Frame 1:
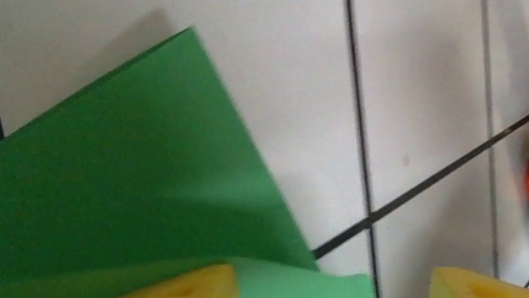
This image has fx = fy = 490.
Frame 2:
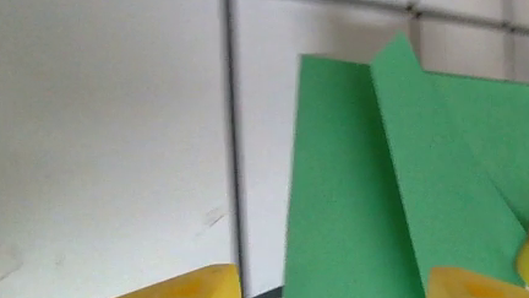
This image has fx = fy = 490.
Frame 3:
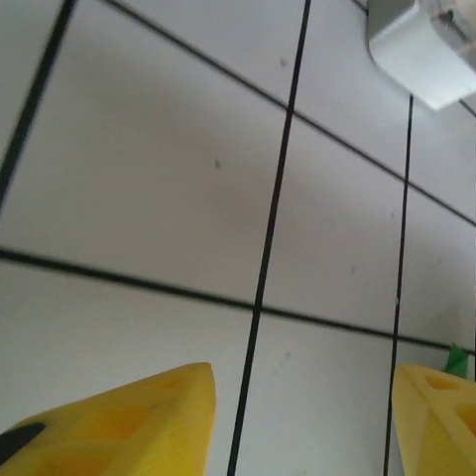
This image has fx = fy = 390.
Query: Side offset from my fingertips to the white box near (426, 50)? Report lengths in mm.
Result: Right: 78 millimetres.
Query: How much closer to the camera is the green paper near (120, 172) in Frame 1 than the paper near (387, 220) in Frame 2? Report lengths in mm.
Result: 85 millimetres.
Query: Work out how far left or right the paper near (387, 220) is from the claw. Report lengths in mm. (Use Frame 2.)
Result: Right: 21 millimetres.
